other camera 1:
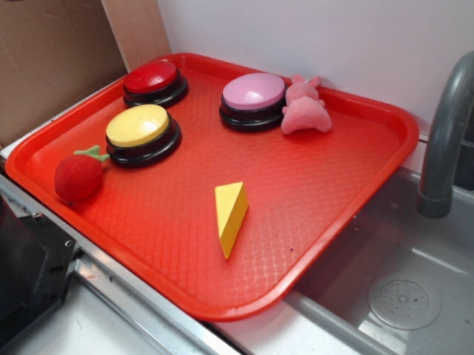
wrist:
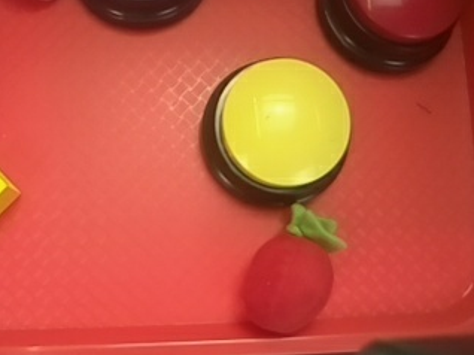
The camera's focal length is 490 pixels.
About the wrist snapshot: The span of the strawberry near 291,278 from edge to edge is 4 centimeters.
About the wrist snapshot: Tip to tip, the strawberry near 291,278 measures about 7 centimeters.
